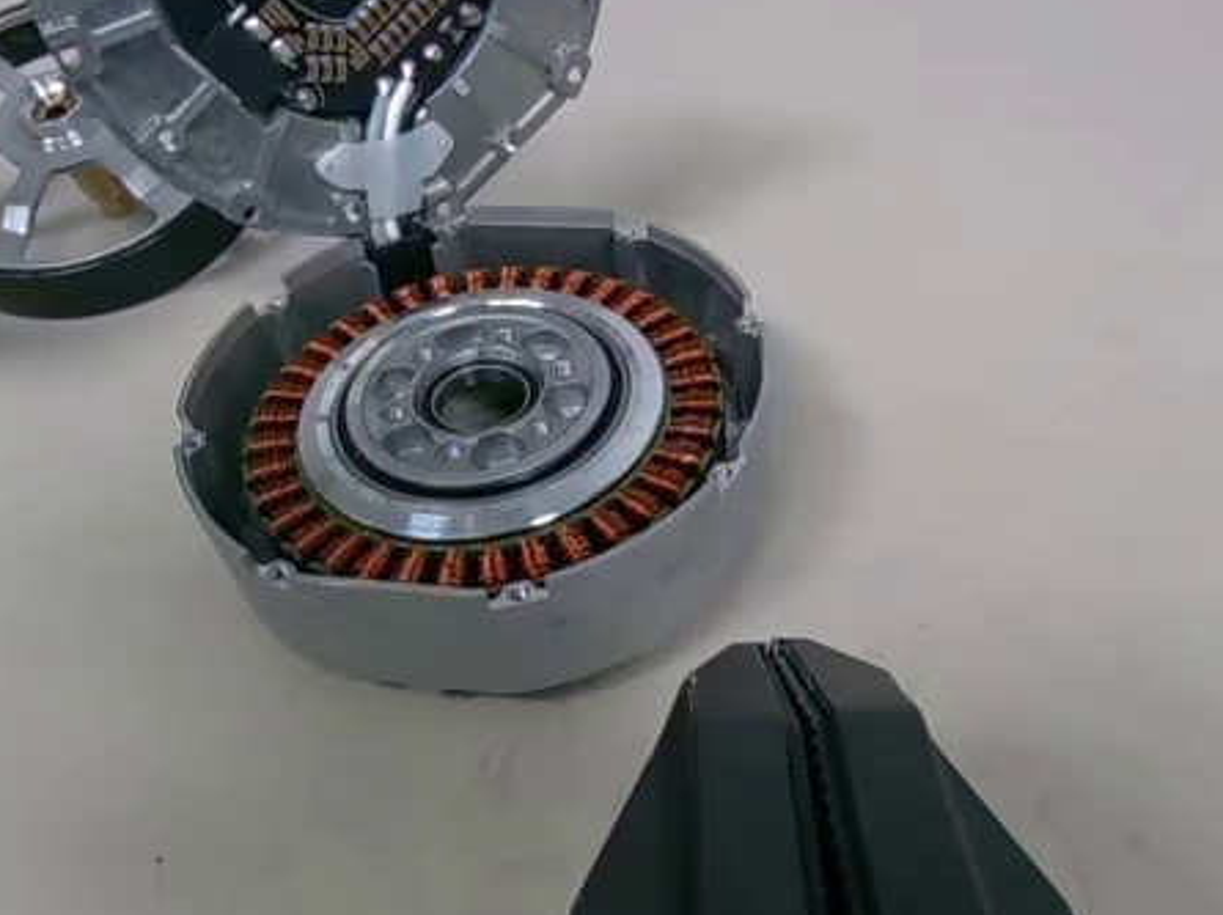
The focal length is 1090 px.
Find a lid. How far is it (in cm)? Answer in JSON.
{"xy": [328, 64], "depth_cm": 18.1}
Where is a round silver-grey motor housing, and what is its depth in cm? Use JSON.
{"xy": [559, 627], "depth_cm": 15.3}
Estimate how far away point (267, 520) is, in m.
0.162
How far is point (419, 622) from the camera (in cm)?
15.1
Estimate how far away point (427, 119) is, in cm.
19.0
